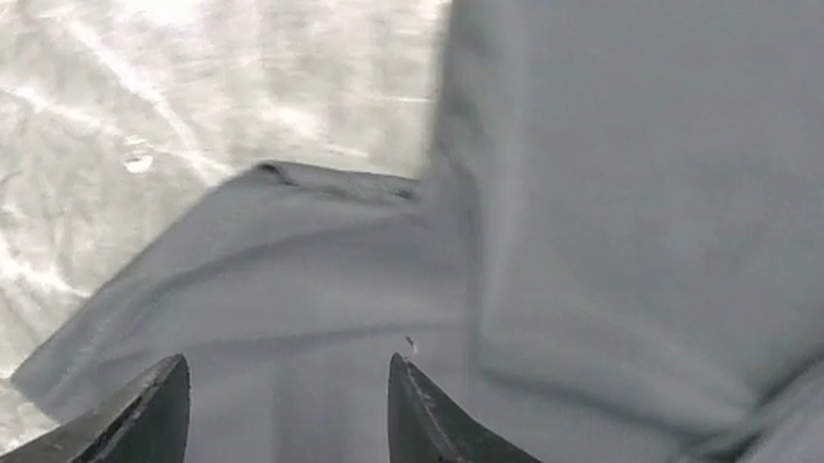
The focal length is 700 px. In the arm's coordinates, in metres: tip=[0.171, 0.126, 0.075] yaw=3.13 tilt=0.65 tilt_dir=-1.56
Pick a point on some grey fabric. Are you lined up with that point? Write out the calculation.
Grey fabric: pixel (624, 252)
Going straight down, the gripper lands at: (300, 300)
Gap right in the picture ≈ 0.098 m
Gap up in the picture ≈ 0.015 m
Picture right, in the arm's axes = (cos(yaw), sin(yaw)) = (cos(3.13), sin(3.13)) = (-1.000, 0.012)
Picture up, in the arm's axes = (-sin(yaw), cos(yaw)) = (-0.012, -1.000)
Move = gap right · picture right + gap up · picture up = 0.098 · (-1.000, 0.012) + 0.015 · (-0.012, -1.000) = (-0.098, -0.014) m
New position = tip + move = (0.171, 0.126) + (-0.098, -0.014) = (0.073, 0.112) m
Length of the move = √((-0.098)² + (-0.014)²) = 0.099 m
Lined up (within 0.02 m)? 0.099 ≥ 0.02, so no
